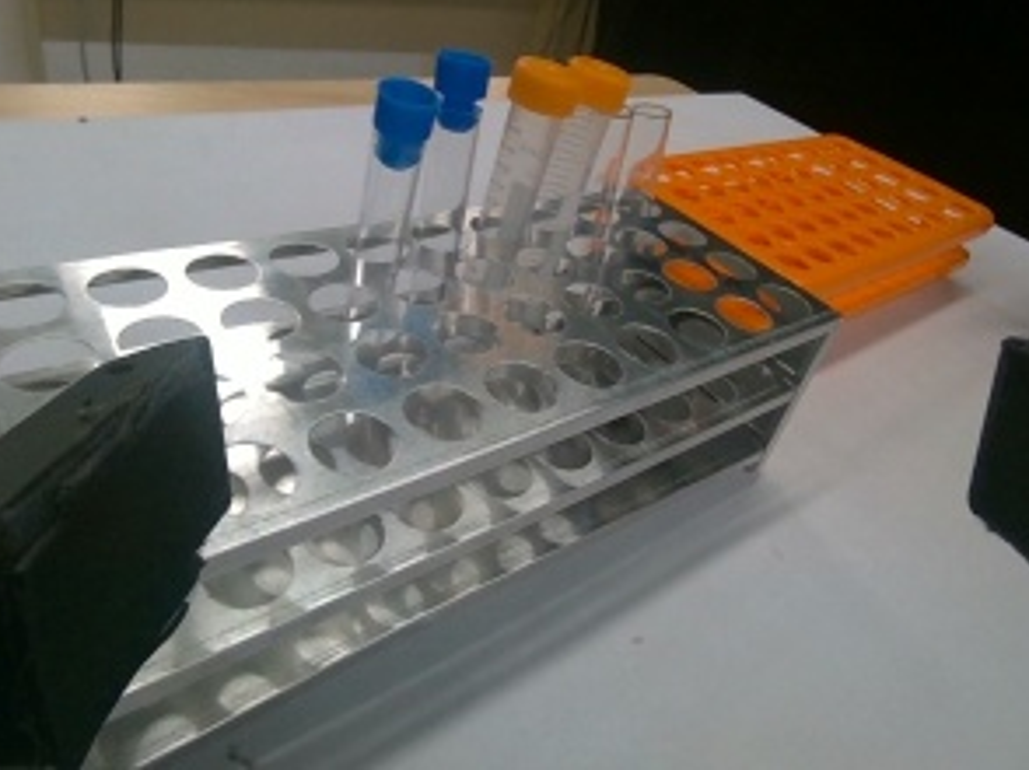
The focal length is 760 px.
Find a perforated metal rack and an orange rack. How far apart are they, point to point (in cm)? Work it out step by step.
Perforated metal rack: at (460, 428), depth ≈ 17.5 cm
Orange rack: at (831, 211), depth ≈ 41.4 cm
Difference in the image plane ≈ 20.7 cm
Depth difference = 41.4 − 17.5 = 23.9 cm
Distance = √(difference in the image plane² + depth difference²) = √(20.7² + 23.9²) = 31.6 cm
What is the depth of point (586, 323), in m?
0.217
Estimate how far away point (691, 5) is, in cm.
152.8
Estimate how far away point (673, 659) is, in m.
0.223
